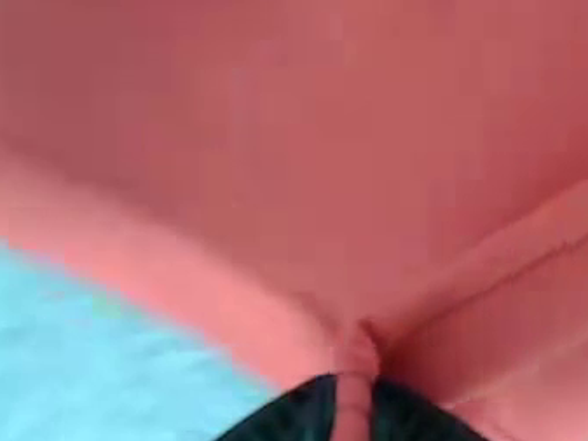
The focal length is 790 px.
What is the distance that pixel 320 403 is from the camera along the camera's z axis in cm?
12.3

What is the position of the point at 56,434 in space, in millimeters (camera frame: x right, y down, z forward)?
(-46, 42, 159)

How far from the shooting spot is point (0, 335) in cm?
14.6

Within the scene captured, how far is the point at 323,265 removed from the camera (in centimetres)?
13.6

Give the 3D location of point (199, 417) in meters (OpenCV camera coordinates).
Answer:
(-0.018, 0.038, 0.156)

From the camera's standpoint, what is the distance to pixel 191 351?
14.2 cm

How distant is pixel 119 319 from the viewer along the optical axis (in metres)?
0.141

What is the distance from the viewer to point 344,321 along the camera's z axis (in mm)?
137

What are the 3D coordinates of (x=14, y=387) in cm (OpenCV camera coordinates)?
(-5.1, 3.1, 15.3)

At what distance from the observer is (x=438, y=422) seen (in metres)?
0.116

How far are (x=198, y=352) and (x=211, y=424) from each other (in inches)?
0.87

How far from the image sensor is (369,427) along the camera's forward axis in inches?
4.91

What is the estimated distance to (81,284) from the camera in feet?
0.443
